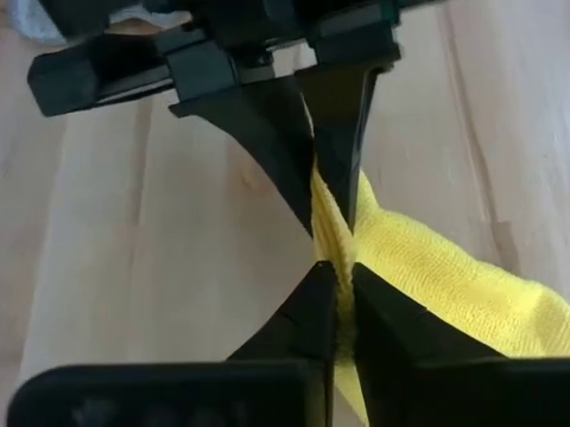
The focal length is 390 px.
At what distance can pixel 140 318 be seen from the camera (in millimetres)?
189

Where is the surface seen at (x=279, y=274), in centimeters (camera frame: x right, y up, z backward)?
(-0.2, -3.1, -19.4)

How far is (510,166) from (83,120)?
9.63 inches

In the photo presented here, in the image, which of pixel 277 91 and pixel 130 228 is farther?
pixel 130 228

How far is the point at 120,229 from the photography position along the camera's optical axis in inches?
8.03

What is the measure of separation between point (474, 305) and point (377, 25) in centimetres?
13.3

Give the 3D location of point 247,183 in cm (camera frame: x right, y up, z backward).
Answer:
(-2.0, 1.6, -21.2)

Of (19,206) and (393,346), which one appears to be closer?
(393,346)

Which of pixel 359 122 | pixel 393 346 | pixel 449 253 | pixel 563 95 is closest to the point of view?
pixel 393 346

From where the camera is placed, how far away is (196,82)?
0.125 metres

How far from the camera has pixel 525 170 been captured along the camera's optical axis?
212 mm

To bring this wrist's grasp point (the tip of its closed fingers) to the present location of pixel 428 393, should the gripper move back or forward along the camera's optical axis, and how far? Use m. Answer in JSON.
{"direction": "back", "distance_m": 0.055}

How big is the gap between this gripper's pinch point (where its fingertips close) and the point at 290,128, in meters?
0.063

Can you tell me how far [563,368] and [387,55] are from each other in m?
0.095

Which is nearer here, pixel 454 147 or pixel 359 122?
pixel 359 122

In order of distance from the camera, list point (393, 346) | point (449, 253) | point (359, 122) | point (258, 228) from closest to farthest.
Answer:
point (393, 346)
point (359, 122)
point (449, 253)
point (258, 228)

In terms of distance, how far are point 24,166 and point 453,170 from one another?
0.771 feet

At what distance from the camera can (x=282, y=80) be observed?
5.88 inches

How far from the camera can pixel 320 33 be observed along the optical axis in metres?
0.116

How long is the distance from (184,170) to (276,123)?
0.094 m

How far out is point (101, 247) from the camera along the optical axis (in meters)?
0.201

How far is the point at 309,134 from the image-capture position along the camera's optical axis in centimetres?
15.5

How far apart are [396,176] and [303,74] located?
114 mm

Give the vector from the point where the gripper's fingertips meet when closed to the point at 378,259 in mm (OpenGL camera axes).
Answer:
(26, -3, -72)

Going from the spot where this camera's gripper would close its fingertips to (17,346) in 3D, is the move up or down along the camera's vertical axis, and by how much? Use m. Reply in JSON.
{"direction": "down", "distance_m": 0.043}

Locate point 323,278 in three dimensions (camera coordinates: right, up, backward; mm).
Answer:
(9, -15, -91)

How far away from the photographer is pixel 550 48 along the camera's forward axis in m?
0.241
